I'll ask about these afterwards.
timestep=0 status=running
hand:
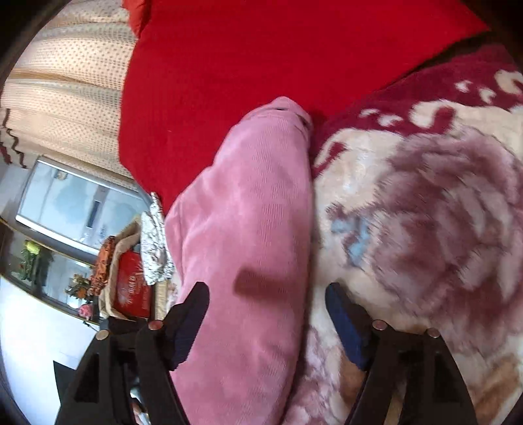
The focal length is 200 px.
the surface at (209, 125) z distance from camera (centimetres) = 34.9
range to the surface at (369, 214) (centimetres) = 11.8
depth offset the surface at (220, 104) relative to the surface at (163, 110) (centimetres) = -7.8
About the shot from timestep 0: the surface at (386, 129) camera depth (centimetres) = 12.7
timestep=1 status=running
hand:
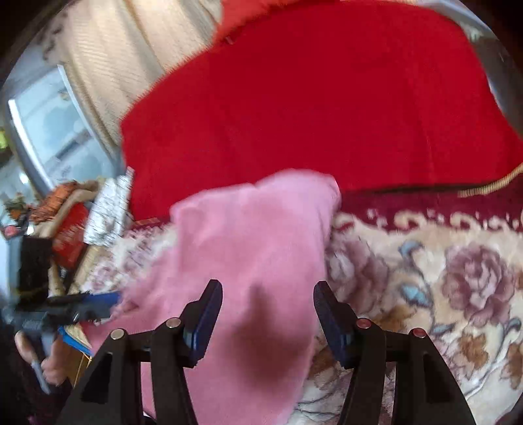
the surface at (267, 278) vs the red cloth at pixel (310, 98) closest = surface at (267, 278)
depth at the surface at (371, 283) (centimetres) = 21.1
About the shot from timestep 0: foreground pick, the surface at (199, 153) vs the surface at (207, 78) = surface at (207, 78)
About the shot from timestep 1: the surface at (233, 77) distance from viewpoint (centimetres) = 41.5
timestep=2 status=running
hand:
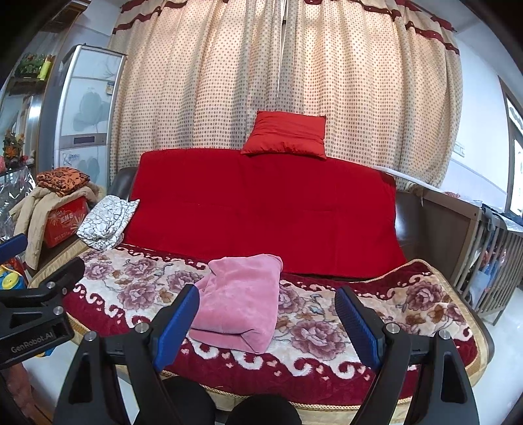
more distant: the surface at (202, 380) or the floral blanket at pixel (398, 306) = floral blanket at pixel (398, 306)
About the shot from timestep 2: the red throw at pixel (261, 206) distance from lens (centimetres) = 85.0
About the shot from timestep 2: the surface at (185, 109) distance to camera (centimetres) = 102.1
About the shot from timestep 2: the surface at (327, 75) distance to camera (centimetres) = 88.6
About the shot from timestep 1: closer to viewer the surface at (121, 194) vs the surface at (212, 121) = surface at (212, 121)
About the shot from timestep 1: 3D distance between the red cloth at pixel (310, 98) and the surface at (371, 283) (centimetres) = 37.4
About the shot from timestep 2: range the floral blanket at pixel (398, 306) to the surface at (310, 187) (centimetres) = 59.3
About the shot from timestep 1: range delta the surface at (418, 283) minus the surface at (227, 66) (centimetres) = -23.0
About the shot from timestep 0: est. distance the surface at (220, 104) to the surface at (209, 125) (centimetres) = 5.7
